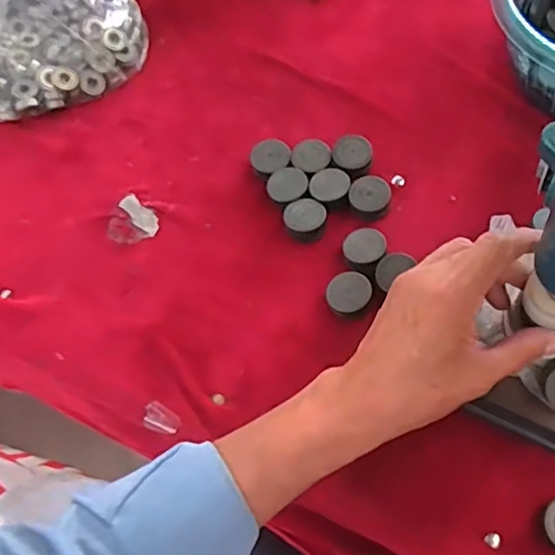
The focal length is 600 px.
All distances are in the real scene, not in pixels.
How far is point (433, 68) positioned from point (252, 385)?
329 mm

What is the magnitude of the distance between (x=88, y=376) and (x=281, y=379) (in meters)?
0.140

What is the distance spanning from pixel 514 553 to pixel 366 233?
0.247 metres

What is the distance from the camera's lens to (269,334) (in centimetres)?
45.0

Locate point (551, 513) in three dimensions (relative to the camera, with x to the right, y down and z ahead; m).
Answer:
(0.167, 0.145, 0.344)

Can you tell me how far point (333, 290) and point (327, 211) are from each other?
0.073 m

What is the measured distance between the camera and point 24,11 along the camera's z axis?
1.987 feet

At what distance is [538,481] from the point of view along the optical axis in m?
0.363

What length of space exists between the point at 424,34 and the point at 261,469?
43.3 cm

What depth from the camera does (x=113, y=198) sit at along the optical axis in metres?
0.535

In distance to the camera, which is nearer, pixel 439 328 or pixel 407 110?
pixel 439 328

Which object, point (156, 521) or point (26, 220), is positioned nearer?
point (156, 521)

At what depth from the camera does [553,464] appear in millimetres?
365

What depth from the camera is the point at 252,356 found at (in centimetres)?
44.8

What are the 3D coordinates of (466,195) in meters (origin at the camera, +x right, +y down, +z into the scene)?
(0.155, -0.066, 0.476)

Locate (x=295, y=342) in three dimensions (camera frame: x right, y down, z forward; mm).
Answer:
(16, 48, 445)

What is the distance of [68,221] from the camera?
20.85 inches

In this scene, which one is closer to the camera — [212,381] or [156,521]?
[156,521]

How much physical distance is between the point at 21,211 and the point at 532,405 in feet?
1.425

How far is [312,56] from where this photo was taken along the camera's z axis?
56.9 cm

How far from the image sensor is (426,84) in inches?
21.10

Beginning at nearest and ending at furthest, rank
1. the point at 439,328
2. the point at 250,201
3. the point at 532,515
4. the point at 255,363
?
the point at 439,328, the point at 532,515, the point at 255,363, the point at 250,201

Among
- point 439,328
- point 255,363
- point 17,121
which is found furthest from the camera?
point 17,121
